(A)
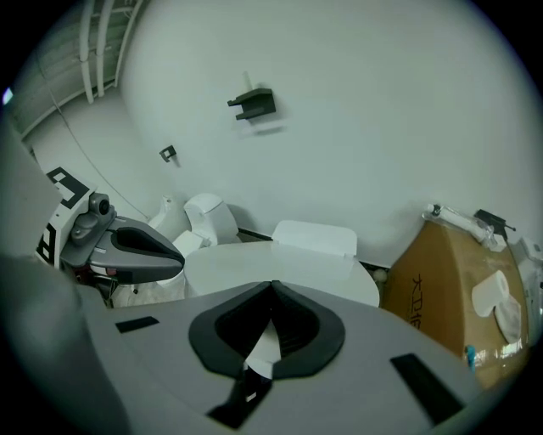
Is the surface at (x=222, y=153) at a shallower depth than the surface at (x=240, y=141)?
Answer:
no
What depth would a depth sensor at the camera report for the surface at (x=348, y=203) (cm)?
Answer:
57.4 cm
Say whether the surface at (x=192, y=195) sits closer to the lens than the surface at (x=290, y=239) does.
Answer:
no
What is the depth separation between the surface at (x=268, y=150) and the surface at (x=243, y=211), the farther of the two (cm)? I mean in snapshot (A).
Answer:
52.3 cm
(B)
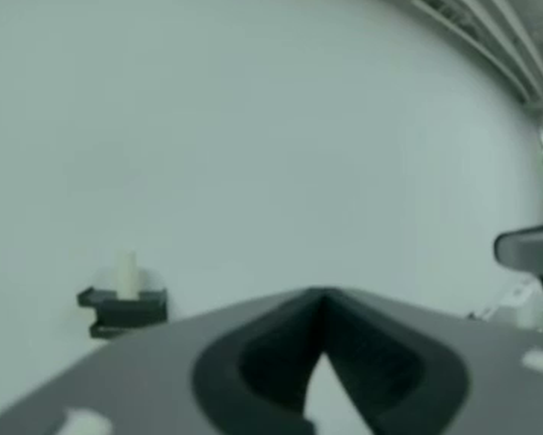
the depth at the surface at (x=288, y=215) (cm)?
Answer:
61.6 cm
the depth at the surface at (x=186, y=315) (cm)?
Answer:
53.0 cm
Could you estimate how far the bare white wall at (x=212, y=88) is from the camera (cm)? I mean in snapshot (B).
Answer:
56.1 cm
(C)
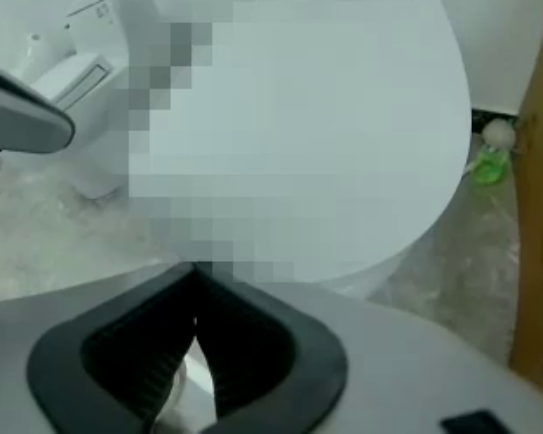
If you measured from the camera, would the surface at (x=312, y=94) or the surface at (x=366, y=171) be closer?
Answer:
the surface at (x=366, y=171)
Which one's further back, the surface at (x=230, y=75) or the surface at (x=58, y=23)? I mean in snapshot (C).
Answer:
the surface at (x=58, y=23)
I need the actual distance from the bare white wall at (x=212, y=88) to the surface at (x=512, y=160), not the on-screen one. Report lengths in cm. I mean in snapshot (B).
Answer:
227.2 cm
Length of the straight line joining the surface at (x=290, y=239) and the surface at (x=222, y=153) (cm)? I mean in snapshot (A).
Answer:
67.8 cm
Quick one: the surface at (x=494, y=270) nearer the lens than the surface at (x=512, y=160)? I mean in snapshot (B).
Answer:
yes
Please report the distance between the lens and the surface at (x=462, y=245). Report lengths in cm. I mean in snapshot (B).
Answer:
87.7 cm
